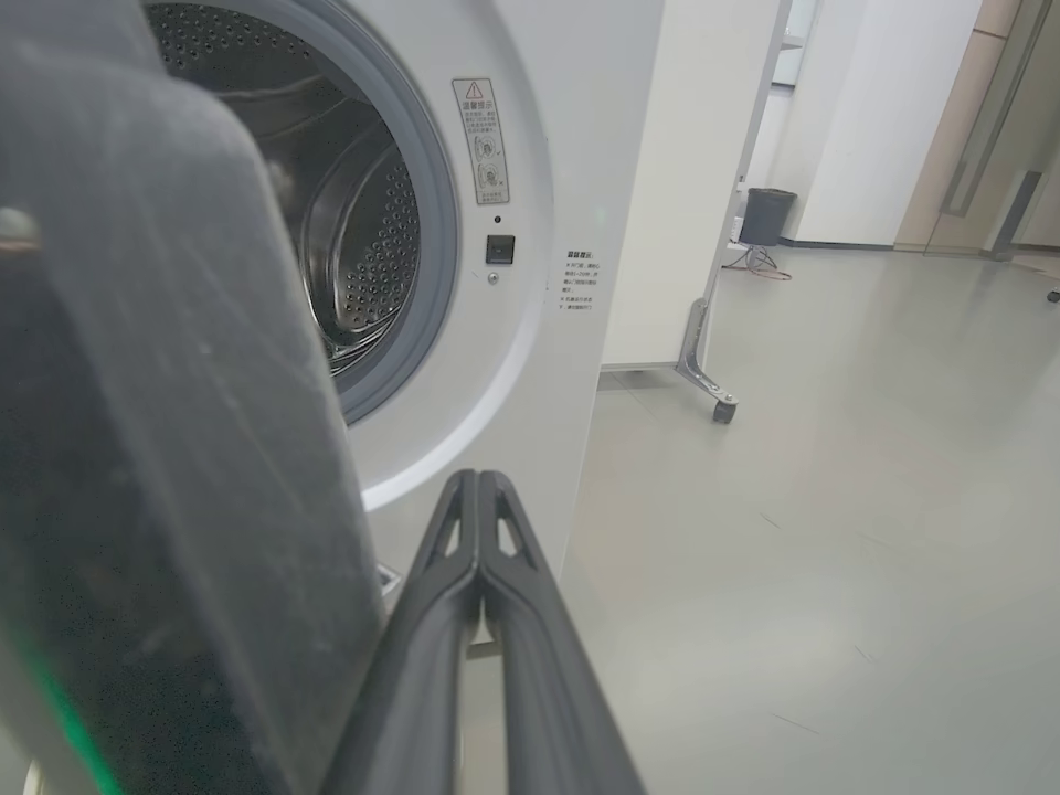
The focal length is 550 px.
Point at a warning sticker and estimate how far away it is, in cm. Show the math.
Location: (480, 137)
Edge pixels: (471, 79), (497, 204)
Span in pixels = √((497 − 471)² + (204 − 79)²) = 128 px
Real span ≈ 8.5 cm
Distance from the camera = focal length × real span / span in pixels = 550 × 8.5 / 128 = 36.5 cm
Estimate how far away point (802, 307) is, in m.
2.050
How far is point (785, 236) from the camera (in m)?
3.076
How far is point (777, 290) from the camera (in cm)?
222.6
